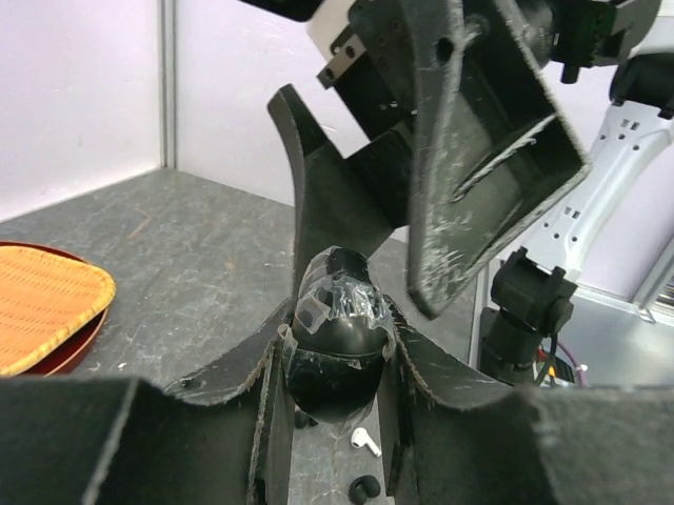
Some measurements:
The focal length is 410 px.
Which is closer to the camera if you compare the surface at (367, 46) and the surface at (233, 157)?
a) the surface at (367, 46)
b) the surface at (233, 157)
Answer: a)
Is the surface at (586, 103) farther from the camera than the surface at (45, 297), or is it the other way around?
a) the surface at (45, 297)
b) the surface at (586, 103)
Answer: b)
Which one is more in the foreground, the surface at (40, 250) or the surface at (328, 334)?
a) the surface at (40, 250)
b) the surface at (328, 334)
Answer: b)
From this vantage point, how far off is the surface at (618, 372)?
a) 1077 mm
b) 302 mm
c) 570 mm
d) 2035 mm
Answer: c)
